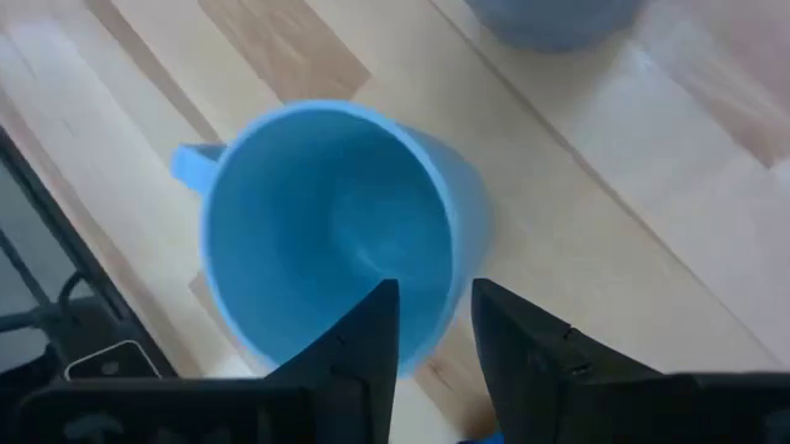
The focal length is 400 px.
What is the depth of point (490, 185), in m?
0.187
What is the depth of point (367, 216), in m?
0.202
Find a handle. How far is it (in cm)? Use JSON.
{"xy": [195, 158], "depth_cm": 14.3}
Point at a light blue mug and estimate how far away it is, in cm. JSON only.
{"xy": [347, 204], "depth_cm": 19.9}
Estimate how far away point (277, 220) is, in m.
0.156
